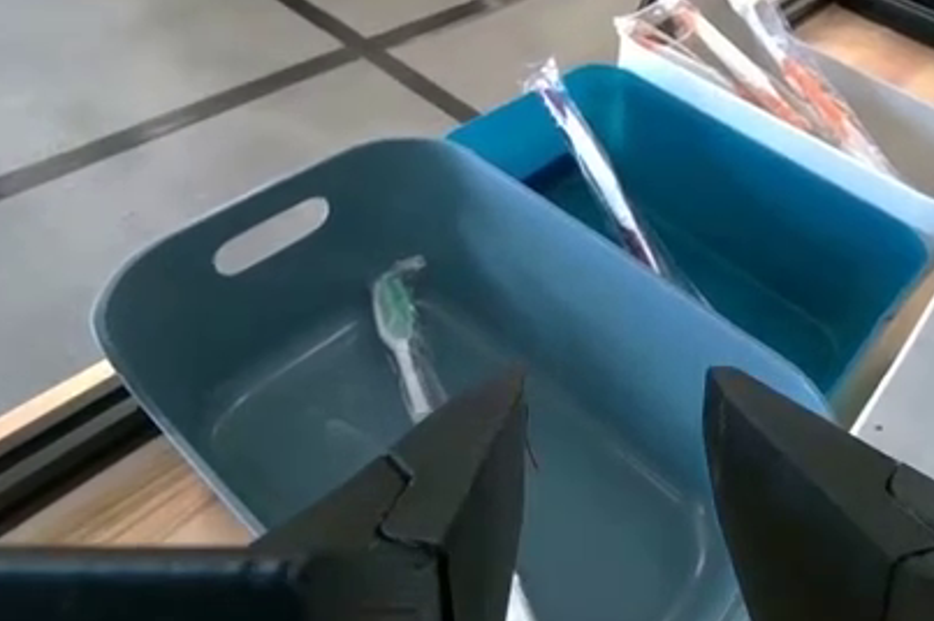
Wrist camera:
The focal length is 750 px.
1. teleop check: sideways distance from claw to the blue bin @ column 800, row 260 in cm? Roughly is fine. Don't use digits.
Right: eleven centimetres
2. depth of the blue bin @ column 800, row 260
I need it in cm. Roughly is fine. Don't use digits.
Thirty-six centimetres
